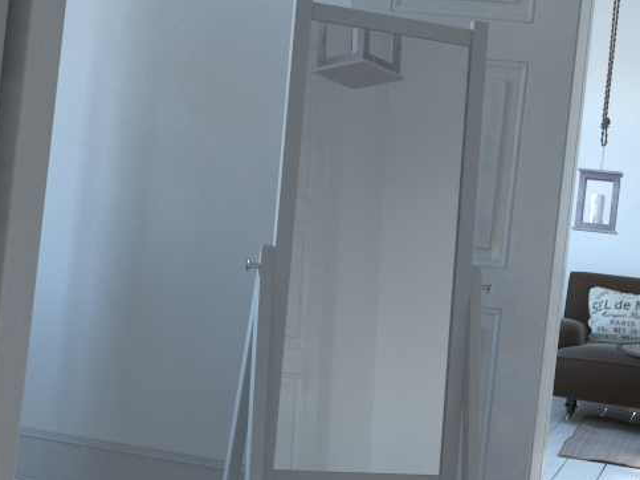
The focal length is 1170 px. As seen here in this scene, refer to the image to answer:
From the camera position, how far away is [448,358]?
2.79m

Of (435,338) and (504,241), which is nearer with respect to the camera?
(435,338)

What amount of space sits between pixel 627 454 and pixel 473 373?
3125 mm

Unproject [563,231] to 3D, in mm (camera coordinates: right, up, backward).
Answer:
(749, 26, -3567)

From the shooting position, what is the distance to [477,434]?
2745mm

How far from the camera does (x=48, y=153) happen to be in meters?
0.85

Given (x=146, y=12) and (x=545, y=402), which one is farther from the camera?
(x=146, y=12)

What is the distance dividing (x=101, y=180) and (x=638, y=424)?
154 inches

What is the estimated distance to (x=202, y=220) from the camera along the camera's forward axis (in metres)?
3.81

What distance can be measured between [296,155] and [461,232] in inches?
17.5

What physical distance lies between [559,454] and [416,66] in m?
3.10

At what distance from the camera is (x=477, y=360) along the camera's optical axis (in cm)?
278

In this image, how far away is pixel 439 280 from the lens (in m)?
2.80

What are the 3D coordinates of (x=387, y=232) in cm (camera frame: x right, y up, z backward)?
(16, 2, -277)

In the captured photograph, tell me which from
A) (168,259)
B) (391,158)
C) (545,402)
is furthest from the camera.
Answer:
(168,259)

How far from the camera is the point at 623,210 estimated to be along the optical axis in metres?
7.24

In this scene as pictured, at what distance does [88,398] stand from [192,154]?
88 cm

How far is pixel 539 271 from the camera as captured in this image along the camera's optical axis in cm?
336

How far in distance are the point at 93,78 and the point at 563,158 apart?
5.19 feet

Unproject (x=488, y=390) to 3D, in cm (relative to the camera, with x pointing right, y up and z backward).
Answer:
(49, -44, -338)

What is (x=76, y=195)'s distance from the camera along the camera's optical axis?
396 cm

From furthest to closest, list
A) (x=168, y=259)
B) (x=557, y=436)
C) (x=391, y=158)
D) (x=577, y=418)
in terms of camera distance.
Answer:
1. (x=577, y=418)
2. (x=557, y=436)
3. (x=168, y=259)
4. (x=391, y=158)

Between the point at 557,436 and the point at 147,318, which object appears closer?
the point at 147,318
